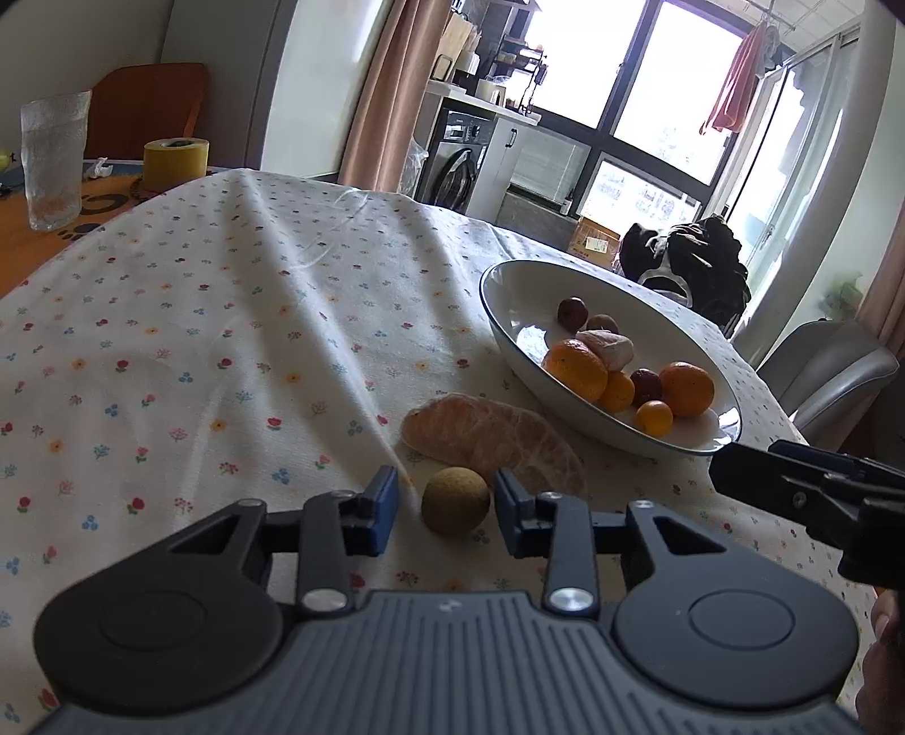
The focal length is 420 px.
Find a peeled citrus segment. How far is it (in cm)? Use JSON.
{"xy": [492, 439], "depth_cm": 19.0}
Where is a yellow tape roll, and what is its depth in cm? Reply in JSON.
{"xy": [176, 159], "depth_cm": 33.7}
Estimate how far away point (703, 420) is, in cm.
25.8
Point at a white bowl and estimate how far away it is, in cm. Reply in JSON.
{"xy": [509, 294], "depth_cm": 29.7}
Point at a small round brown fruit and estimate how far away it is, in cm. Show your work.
Position in the image: (456, 501)
Edges: (451, 537), (460, 467)
Apparent size = √((460 − 451)² + (537 − 467)²) = 71 px
True size ≈ 2.8 cm
Depth = focal length × true size ÷ apparent size = 420 × 2.8 ÷ 71 = 16.6 cm
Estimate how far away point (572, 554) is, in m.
0.07
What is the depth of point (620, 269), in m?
1.24
